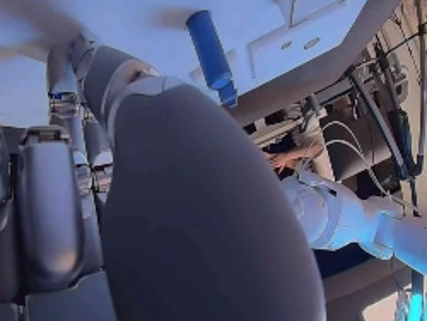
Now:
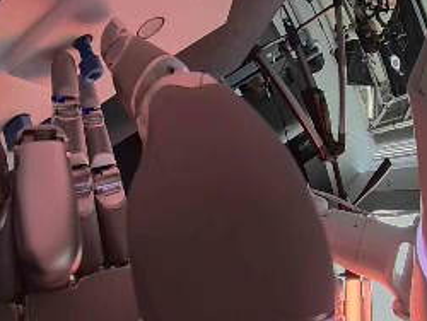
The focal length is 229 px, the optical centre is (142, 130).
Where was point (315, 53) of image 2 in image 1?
[402, 79]
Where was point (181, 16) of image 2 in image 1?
[323, 38]
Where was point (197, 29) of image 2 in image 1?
[325, 47]
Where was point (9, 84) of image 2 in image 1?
[243, 59]
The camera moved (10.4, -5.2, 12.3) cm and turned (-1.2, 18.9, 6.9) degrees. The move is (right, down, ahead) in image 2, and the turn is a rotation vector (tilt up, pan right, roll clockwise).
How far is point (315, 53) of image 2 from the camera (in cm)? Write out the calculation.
Match in image 1: (402, 79)
Lens distortion: too large to triangulate
Depth ≈ 136.8 cm
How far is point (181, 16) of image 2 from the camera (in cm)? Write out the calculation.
Match in image 1: (323, 38)
Lens distortion: too large to triangulate
Depth ≈ 17.5 cm
